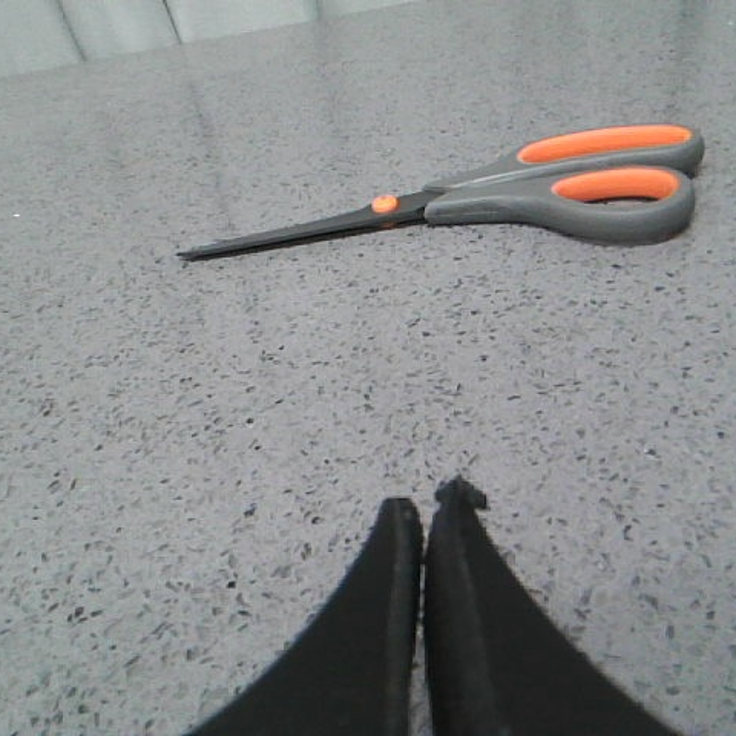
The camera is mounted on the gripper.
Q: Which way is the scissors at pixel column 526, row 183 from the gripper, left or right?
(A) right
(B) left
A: (A)
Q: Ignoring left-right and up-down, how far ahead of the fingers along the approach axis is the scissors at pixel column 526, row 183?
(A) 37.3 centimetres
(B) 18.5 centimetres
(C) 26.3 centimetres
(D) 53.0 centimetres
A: (B)
